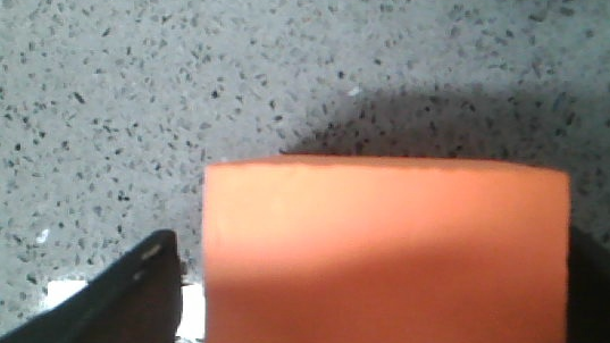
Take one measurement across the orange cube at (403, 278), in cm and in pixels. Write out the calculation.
Real size ≈ 5.8 cm
Opposite edges: (205, 278), (567, 278)
Apparent size = 567 − 205 = 362 px
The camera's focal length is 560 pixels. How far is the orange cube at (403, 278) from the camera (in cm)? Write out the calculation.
Distance = focal length × real size ÷ apparent size = 560 × 5.8 ÷ 362 = 9.0 cm
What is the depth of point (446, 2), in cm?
15.4
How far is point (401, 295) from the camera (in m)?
0.09
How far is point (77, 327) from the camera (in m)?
0.08
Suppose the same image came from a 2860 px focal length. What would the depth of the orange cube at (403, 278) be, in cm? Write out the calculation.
Distance = focal length × real size ÷ apparent size = 2860 × 5.8 ÷ 362 = 45.8 cm
